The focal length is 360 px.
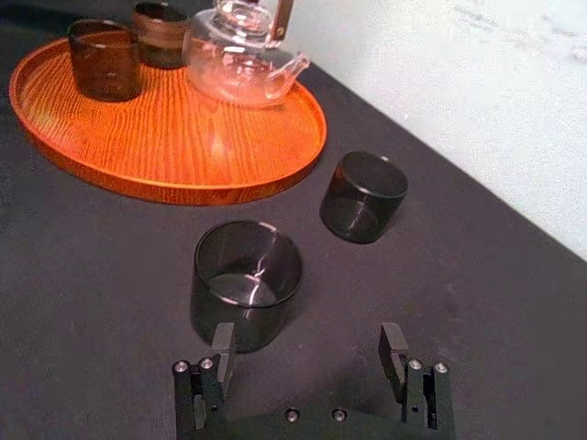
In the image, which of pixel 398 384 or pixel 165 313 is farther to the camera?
pixel 165 313

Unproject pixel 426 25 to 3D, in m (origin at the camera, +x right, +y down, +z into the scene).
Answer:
(0.172, -0.265, 0.472)

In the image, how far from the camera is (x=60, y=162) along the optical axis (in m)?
0.295

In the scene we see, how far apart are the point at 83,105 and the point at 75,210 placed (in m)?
0.148

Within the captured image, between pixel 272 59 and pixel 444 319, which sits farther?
pixel 272 59

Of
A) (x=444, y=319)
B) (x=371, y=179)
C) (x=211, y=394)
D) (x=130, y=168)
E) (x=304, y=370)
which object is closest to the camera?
(x=211, y=394)

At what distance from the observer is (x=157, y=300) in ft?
0.786

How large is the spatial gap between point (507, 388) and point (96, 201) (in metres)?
0.343

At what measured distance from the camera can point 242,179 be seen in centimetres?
34.4

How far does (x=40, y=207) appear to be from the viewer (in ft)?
0.878

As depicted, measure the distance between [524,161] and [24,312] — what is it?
1.660 feet

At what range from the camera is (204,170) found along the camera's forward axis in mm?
340

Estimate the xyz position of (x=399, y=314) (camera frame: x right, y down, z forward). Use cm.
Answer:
(8.1, 7.0, 28.3)

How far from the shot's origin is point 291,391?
220 mm

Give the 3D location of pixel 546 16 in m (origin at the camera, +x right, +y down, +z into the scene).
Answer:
(0.264, -0.221, 0.378)

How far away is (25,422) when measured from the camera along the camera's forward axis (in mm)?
177

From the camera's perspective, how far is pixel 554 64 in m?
0.384

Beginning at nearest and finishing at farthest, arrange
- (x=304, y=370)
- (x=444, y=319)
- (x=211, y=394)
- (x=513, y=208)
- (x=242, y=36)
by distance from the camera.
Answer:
1. (x=211, y=394)
2. (x=304, y=370)
3. (x=444, y=319)
4. (x=242, y=36)
5. (x=513, y=208)

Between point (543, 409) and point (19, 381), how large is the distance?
33.3 centimetres

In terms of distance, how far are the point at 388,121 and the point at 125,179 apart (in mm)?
383

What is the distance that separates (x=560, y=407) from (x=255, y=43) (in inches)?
16.96

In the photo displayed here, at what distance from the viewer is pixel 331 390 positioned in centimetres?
22.7

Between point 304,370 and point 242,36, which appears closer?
point 304,370
